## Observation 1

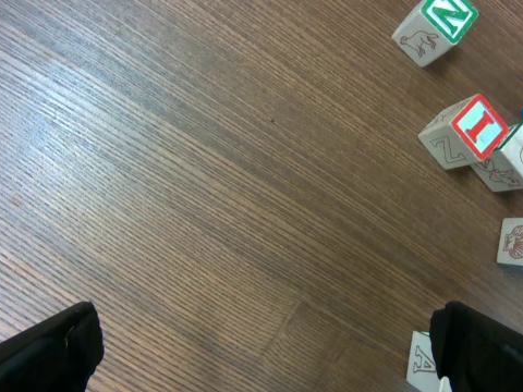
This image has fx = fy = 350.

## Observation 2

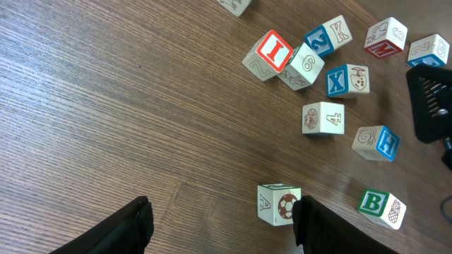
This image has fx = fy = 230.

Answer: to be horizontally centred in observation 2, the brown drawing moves left.
